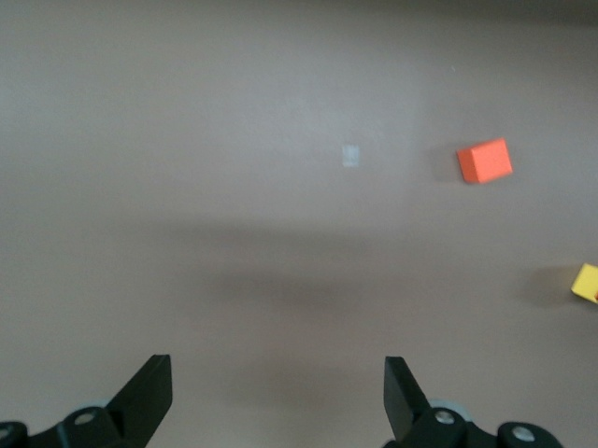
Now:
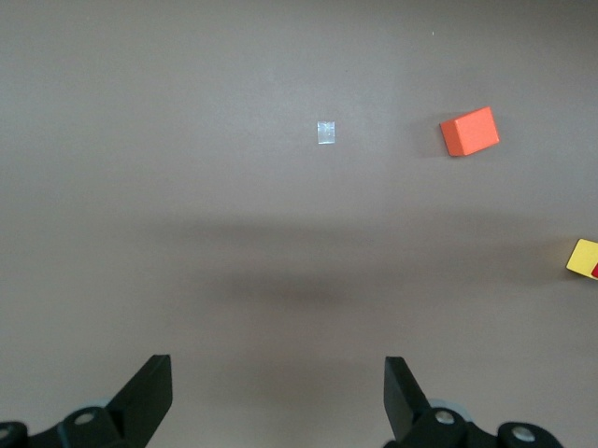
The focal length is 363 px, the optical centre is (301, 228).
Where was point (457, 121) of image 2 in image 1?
[473, 150]
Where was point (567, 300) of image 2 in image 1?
[570, 321]
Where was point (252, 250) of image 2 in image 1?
[275, 261]
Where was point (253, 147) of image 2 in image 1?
[282, 165]
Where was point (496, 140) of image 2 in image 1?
[509, 170]
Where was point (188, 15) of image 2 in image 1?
[228, 42]
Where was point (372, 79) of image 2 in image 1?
[395, 108]
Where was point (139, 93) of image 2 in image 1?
[179, 111]
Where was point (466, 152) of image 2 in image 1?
[481, 180]
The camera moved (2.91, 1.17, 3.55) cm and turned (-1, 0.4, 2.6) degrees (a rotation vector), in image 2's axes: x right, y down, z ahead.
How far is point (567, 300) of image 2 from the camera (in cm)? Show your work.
Match in image 1: (570, 321)
Lens distortion: small
Corrected for the turn = (570, 321) rotated by (1, -0.4, -2.6) degrees = (569, 302)
Disparity in x = 569 − 567 = 2 px, too small to triangulate
Estimated depth ≈ 56.8 cm
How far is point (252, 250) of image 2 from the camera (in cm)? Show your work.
Match in image 1: (275, 261)
Lens distortion: small
Corrected for the turn = (275, 261) rotated by (1, -0.4, -2.6) degrees = (274, 256)
Disparity in x = 274 − 252 = 22 px
Pixels from centre = 274 − 301 = -27 px
Depth = (focal length × move right − pixels from centre × move ahead) ÷ disparity = (363 × 2.91 − (-27) × 3.55) ÷ 22 = (1056.33 − (-95.85)) ÷ 22 = 1152.18 ÷ 22 = 52.4 cm
